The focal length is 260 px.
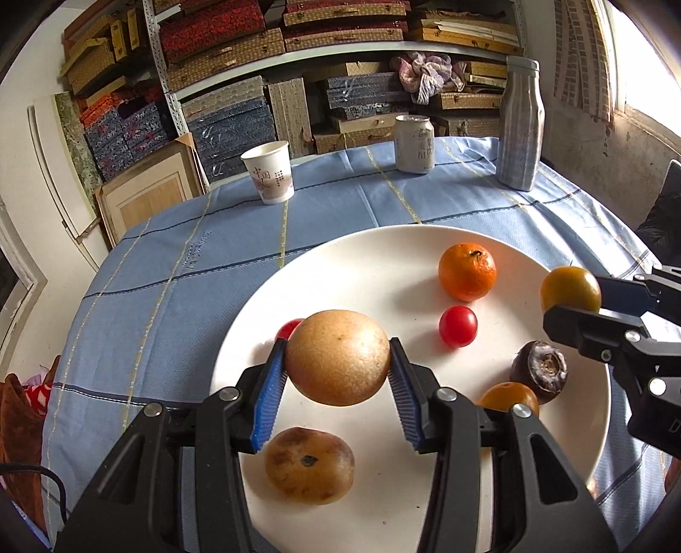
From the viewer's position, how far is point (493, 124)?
101.1cm

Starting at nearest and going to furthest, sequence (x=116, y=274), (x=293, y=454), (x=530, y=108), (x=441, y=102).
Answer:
(x=293, y=454) → (x=530, y=108) → (x=116, y=274) → (x=441, y=102)

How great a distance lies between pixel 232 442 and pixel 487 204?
1.172 ft

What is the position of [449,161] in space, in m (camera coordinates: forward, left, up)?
(0.407, -0.204, 0.214)

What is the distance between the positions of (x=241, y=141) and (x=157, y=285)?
1.03 m

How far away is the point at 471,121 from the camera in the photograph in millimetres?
1002

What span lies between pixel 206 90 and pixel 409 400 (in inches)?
52.86

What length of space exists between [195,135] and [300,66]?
597 millimetres

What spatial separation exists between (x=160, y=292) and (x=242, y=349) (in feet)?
0.64

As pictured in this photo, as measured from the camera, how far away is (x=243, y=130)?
3.323 feet

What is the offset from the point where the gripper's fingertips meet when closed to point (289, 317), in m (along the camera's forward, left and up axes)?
(0.059, 0.035, 0.007)

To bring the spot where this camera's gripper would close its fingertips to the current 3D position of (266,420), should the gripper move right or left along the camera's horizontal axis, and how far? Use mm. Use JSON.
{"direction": "left", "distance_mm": 23}

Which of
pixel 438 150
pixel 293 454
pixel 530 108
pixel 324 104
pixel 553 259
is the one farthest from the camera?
pixel 324 104

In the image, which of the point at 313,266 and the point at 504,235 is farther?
the point at 504,235

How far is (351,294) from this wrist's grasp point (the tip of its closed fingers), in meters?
0.08

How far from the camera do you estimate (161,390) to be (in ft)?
0.58

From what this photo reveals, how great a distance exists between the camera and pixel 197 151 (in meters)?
1.01

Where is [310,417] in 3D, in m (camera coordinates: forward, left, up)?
(0.144, 0.016, -0.083)

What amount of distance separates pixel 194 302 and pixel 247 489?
0.20 m

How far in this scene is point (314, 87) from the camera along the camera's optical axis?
3.370 feet

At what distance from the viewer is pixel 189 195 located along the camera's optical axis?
1.02 m

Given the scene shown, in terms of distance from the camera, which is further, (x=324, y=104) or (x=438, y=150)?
(x=324, y=104)

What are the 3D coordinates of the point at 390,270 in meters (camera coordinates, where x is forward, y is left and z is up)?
(0.218, -0.046, 0.008)

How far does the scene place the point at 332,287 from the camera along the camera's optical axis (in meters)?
0.21

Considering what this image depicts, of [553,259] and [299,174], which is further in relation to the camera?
[299,174]

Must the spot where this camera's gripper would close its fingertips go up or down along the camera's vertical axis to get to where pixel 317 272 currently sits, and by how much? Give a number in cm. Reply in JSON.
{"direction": "up", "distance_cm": 4.1}

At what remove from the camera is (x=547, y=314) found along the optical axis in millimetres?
91
